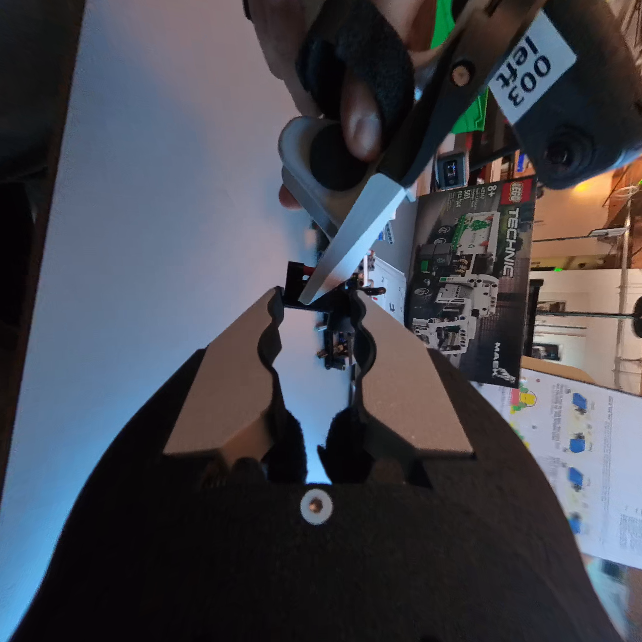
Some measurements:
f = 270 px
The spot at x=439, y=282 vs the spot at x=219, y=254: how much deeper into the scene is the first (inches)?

12.0 in

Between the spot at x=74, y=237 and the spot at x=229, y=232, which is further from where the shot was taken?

the spot at x=229, y=232

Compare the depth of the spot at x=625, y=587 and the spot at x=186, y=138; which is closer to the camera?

the spot at x=186, y=138

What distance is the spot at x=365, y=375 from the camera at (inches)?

3.4 in

